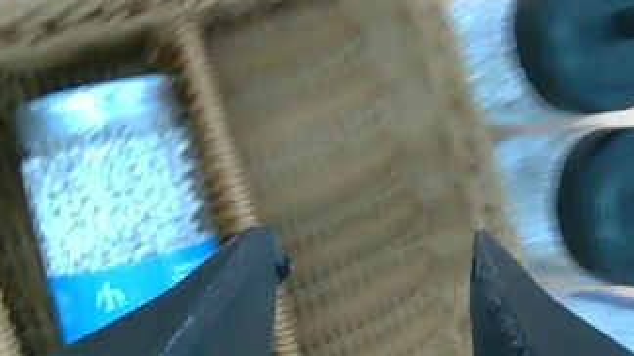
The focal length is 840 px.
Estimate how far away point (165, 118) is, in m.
0.288
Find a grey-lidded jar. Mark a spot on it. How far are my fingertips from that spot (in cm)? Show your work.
Where the fingertips would meet: at (365, 246), depth ≈ 14.9 cm
Grey-lidded jar: at (110, 169), depth ≈ 27.7 cm
Forward = object depth − fingertip depth = 27.7 − 14.9 = 12.8 cm
Right of the fingertips ≈ -8.9 cm
Down from the fingertips ≈ -0.8 cm
Straight-line distance = √(forward² + right² + down²) = √(12.8² + (-8.9)² + (-0.8)²) = 15.6 cm
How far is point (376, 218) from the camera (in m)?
0.373
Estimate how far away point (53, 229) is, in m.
0.275
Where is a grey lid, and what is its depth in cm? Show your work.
Position in the image: (128, 102)
Opposite edges: (16, 120), (177, 99)
Span in pixels = √((177 − 16)² + (120 − 99)²) = 162 px
Physical span ≈ 5.2 cm
Distance from the camera = focal length × physical span / span in pixels = 840 × 5.2 / 162 = 27.0 cm
